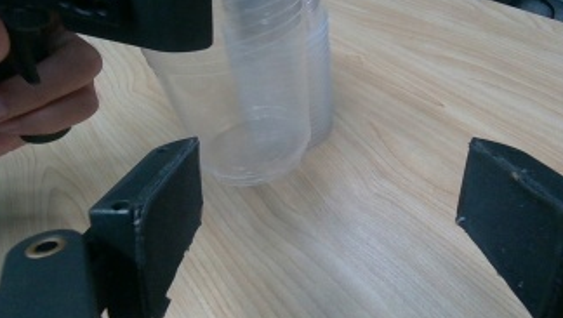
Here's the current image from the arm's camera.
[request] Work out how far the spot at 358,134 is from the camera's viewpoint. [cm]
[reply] 29.1 cm.
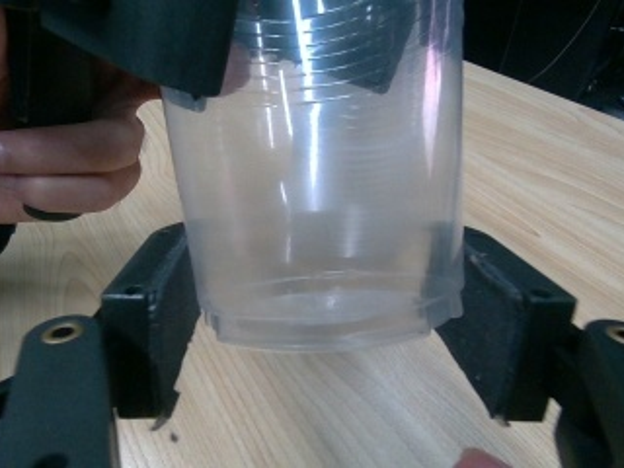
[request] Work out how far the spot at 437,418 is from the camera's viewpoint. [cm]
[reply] 20.3 cm.
